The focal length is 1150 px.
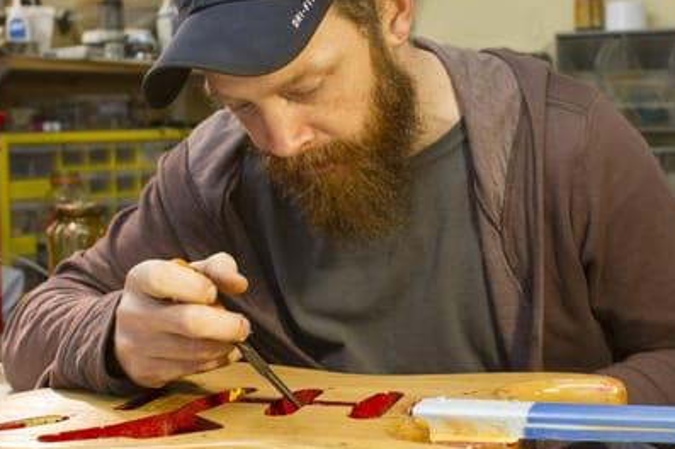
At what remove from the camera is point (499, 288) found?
123 centimetres

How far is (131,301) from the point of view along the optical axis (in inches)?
42.0

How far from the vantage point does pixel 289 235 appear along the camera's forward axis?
1.34 m

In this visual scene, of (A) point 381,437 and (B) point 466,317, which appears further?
(B) point 466,317

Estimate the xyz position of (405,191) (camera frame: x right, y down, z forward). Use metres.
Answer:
(0.08, -0.04, 1.29)

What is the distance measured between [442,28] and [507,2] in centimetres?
19

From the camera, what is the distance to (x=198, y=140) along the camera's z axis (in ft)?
4.63

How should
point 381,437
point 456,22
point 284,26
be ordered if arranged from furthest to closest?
point 456,22, point 284,26, point 381,437

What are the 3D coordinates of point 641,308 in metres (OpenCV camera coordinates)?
(0.32, 0.09, 1.22)

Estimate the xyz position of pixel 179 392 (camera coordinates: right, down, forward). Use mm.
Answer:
(-150, 159, 1093)

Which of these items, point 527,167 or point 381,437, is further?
point 527,167

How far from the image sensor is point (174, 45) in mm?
1125

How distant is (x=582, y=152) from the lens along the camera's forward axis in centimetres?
123

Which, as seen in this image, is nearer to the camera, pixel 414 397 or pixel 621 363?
pixel 414 397

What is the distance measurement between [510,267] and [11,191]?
103 cm

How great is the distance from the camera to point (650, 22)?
270 centimetres

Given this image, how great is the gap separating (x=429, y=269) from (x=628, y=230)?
22 centimetres

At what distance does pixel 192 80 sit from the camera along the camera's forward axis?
2653 millimetres

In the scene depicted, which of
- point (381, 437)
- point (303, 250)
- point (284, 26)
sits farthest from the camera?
point (303, 250)

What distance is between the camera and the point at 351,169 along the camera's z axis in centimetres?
123

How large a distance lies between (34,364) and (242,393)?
0.28 meters

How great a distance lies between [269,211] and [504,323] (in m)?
0.30

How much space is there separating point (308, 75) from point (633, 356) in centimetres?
45
